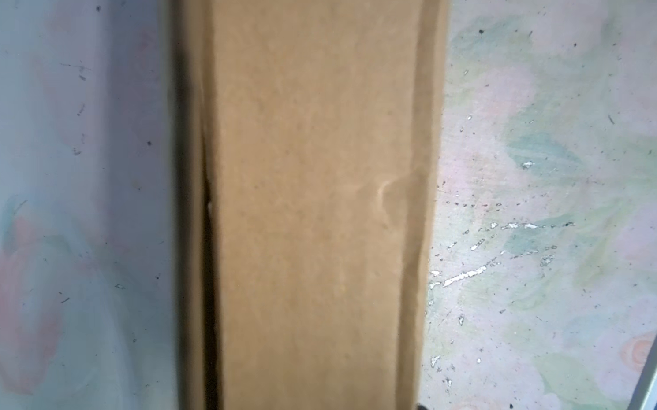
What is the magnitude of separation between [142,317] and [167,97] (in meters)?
0.173

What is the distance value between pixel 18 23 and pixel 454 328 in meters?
0.406

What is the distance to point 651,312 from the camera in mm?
236

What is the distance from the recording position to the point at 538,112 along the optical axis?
0.230 metres

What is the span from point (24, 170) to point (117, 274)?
0.112 metres

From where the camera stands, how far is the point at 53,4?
0.226m

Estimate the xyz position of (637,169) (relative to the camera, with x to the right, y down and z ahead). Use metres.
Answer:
(0.209, -0.020, 0.232)

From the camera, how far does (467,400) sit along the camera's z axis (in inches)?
9.40

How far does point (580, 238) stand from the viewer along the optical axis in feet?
0.766

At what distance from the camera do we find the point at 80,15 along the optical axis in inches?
8.92

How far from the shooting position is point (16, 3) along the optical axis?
0.742ft

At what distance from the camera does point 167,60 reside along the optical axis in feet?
0.747

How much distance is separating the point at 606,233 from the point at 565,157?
0.060 meters

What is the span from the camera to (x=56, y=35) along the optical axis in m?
0.227

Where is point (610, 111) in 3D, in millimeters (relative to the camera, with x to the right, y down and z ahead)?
(186, -56, 230)

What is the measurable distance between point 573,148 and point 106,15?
348 mm

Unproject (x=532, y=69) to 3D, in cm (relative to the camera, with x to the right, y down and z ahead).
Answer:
(13.5, -8.2, 22.9)

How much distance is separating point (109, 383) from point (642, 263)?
0.445 m
